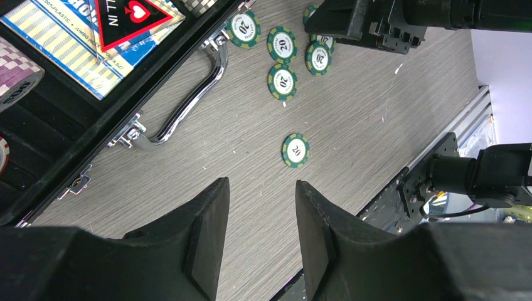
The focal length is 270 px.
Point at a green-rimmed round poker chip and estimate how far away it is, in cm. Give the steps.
Position in the image: (318, 58)
Opposite edges: (318, 42), (318, 76)
Size in the image = 76 − 42 = 34 px
Real size ≈ 4.0 cm
Distance = focal length × real size ÷ size in the image = 270 × 4.0 ÷ 34 = 31.8 cm
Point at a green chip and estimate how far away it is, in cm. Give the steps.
Position in the image: (281, 37)
Opposite edges: (282, 27), (282, 63)
Size in the image = 63 − 27 = 36 px
Real size ≈ 3.9 cm
Distance = focal length × real size ÷ size in the image = 270 × 3.9 ÷ 36 = 29.2 cm
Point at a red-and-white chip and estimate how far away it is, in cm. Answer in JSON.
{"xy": [4, 147], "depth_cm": 16.5}
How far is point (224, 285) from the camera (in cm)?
27.5
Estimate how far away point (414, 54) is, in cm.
44.7
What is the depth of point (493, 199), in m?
0.38
